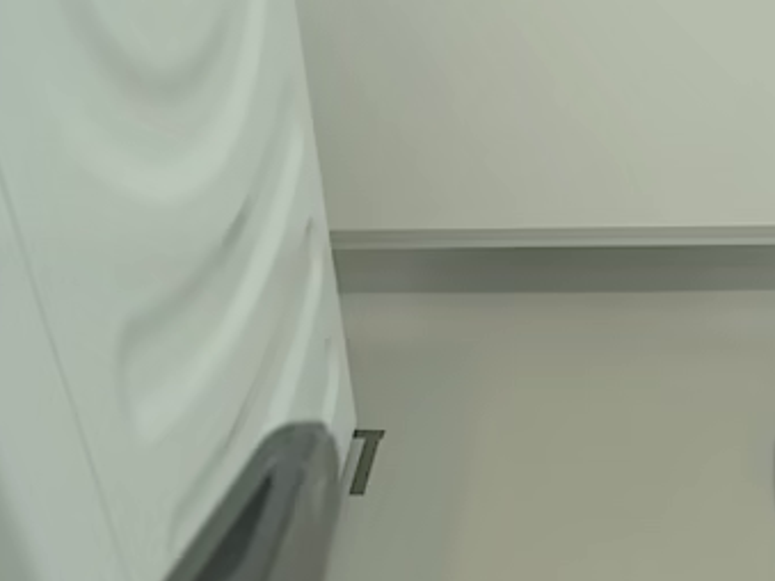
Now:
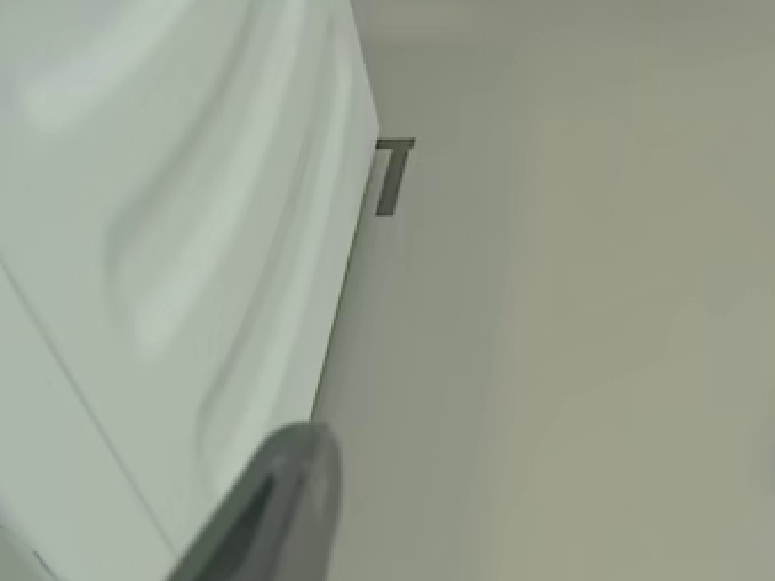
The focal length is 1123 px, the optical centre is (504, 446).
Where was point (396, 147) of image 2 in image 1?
[368, 437]
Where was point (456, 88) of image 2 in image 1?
[424, 387]
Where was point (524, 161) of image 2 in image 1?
[479, 451]
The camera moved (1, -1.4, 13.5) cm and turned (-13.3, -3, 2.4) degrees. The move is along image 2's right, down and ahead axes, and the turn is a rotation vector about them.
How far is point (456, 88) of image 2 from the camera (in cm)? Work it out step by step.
Match in image 1: (424, 387)
Lens distortion: small
With the camera's turn undone = (424, 387) rotated by (13.3, 3, -2.4) degrees = (473, 120)
Parallax in y = 120 - 88 = 32 px
Pixels from centre = 120 - 446 = -326 px
Depth = (focal length * move down - pixels from centre * move ahead) / parallax = (1123 * (-1.4) - (-326) * 13.5) / 32 = (-1572.2 - (-4401)) / 32 = 2828.8 / 32 = 88.4 cm
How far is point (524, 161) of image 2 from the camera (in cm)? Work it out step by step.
Match in image 1: (479, 451)
Lens distortion: small
With the camera's turn undone = (479, 451) rotated by (13.3, 3, -2.4) degrees = (533, 186)
Parallax in y = 186 - 161 = 25 px
Pixels from centre = 186 - 446 = -260 px
Depth = (focal length * move down - pixels from centre * move ahead) / parallax = (1123 * (-1.4) - (-260) * 13.5) / 25 = (-1572.2 - (-3510)) / 25 = 1937.8 / 25 = 77.5 cm
